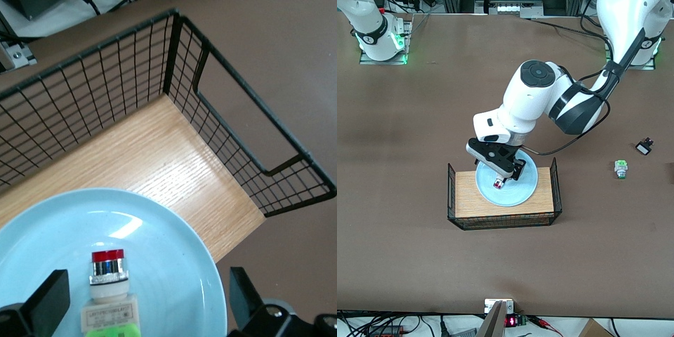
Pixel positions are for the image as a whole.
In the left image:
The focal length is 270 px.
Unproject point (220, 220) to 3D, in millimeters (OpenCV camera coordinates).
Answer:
(45, 45, 234)

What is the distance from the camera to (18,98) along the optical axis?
422 mm

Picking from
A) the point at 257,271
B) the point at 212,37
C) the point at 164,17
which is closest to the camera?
the point at 164,17

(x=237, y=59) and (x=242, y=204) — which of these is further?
(x=237, y=59)

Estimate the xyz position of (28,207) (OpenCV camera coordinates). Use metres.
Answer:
(-0.112, 0.031, 0.215)

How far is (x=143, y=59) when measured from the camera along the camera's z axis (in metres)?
0.47

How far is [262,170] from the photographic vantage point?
8.29 inches

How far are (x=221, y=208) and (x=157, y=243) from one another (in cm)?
6.3

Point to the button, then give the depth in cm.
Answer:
(107,271), 18.9 cm

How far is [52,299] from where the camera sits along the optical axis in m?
0.13

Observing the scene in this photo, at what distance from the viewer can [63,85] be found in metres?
0.43

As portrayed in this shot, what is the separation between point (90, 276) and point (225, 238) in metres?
0.11

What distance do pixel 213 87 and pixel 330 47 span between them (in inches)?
10.21

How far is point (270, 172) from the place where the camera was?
0.664 ft

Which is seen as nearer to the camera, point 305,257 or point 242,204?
point 242,204

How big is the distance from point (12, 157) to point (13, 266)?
24.7 cm

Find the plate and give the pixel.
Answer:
[180,281]

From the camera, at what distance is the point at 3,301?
0.628 ft

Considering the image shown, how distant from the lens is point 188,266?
0.22m
